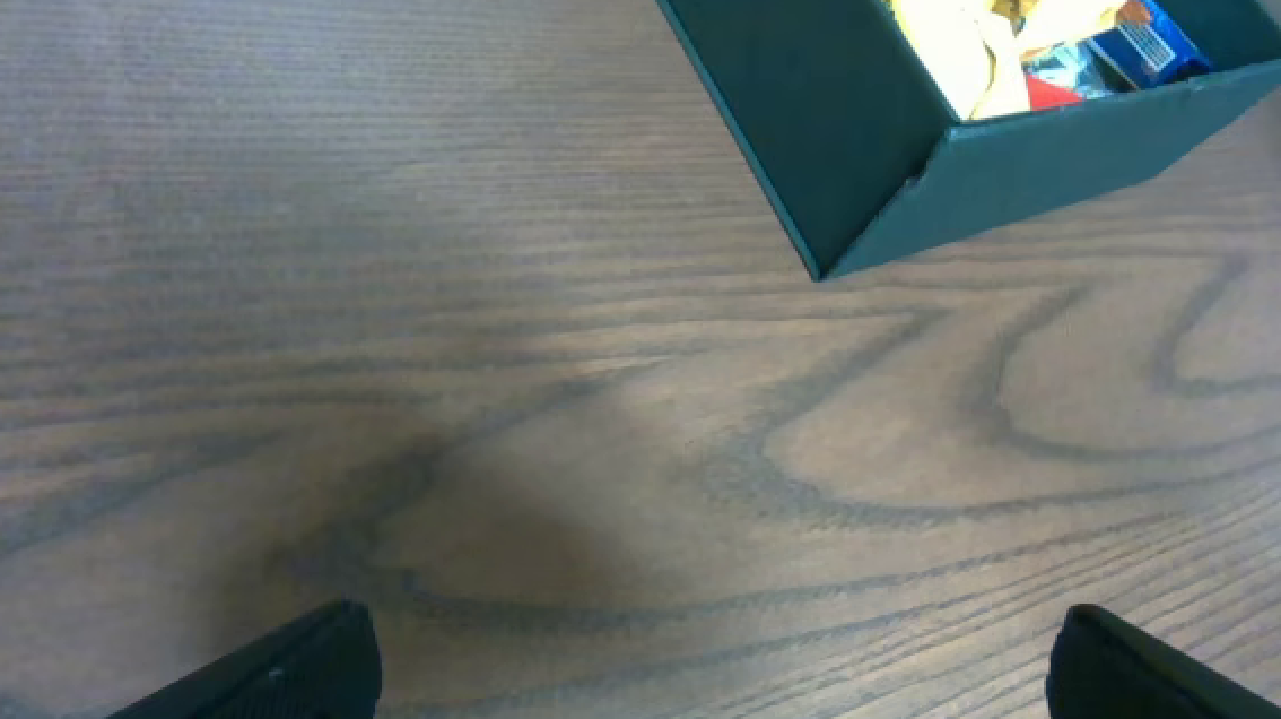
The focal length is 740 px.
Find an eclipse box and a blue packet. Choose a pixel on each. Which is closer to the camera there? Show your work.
Eclipse box: pixel (891, 179), depth ≈ 22.0 cm
Blue packet: pixel (1151, 53), depth ≈ 30.7 cm
Compare the depths: 22.0 < 30.7
Closer to the camera: eclipse box
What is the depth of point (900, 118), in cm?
21.1
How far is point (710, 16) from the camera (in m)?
0.268
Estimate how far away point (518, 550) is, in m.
0.191
